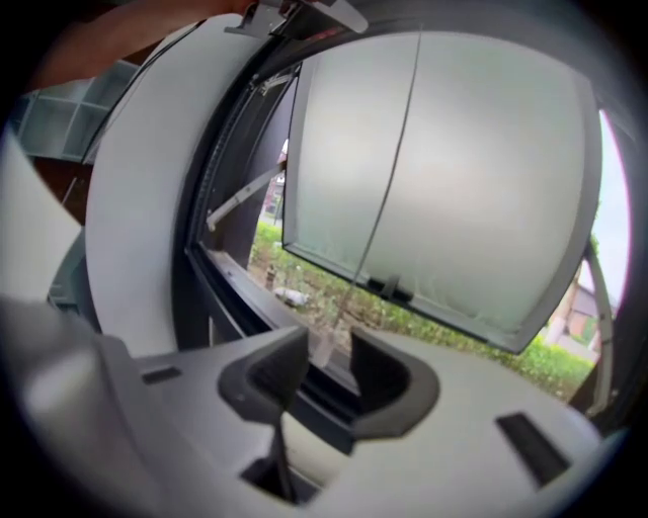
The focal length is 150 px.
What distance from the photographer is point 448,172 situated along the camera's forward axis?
245 millimetres

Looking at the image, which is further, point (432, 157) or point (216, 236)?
point (216, 236)

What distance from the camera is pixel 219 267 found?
243 mm

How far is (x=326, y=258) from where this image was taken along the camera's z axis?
49.5cm

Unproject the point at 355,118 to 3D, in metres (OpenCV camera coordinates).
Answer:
(0.074, -0.355, 0.318)

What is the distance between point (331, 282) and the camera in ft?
6.108

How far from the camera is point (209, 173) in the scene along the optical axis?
0.275 meters

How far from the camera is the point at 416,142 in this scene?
262 millimetres

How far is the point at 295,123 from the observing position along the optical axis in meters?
0.383

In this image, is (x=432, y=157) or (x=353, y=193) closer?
(x=432, y=157)

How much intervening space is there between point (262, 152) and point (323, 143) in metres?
0.190

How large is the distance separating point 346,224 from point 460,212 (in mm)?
280

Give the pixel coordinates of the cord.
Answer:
[392,173]

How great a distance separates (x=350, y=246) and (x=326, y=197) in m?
0.163

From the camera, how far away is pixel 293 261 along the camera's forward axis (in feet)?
6.624

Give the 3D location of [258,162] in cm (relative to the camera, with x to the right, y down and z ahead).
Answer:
(-21.3, -28.5, 40.6)

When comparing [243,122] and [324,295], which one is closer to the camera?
[243,122]

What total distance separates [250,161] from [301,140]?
17.8 cm
